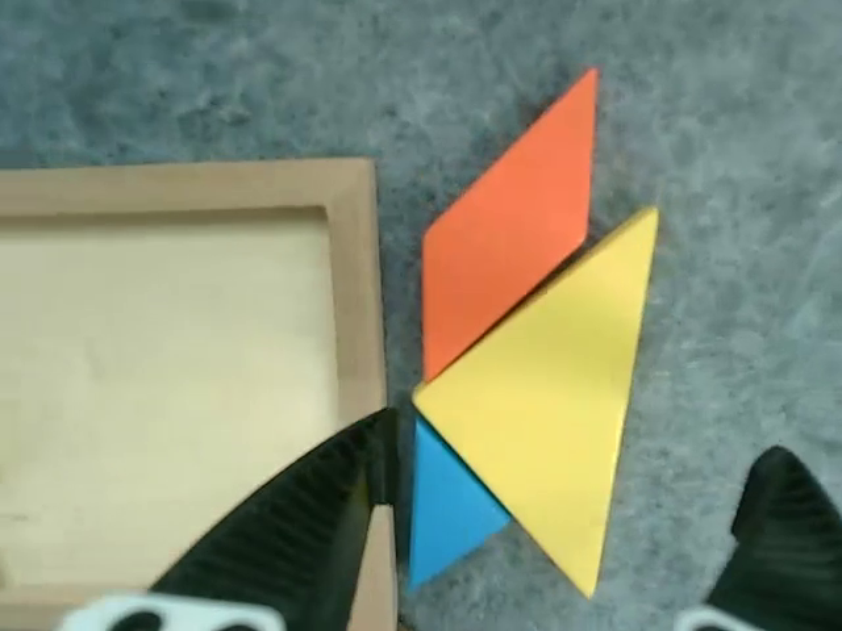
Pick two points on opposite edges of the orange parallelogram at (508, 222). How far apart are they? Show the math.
Real size: about 2.5 cm
Edges: (471, 185), (555, 268)
Size in the image = sqrt((555 - 471)^2 + (268 - 185)^2) = 118 px
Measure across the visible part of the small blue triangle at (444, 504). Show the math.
Real size: about 2.1 cm
Edges: (411, 503), (499, 506)
Size in the image = sqrt((499 - 411)^2 + (506 - 503)^2) = 88 px
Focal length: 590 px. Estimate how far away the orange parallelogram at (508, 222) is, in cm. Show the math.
Depth = focal length * real size / size in the image = 590 * 2.5 / 118 = 12.5 cm
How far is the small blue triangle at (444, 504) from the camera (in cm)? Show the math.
Depth = focal length * real size / size in the image = 590 * 2.1 / 88 = 14.1 cm
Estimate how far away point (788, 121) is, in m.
0.126
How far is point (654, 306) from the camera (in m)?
0.137
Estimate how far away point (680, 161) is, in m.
0.130
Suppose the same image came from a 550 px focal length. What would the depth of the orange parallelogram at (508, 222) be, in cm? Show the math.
Depth = focal length * real size / size in the image = 550 * 2.5 / 118 = 11.7 cm
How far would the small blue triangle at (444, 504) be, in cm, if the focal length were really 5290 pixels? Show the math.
Depth = focal length * real size / size in the image = 5290 * 2.1 / 88 = 126.2 cm
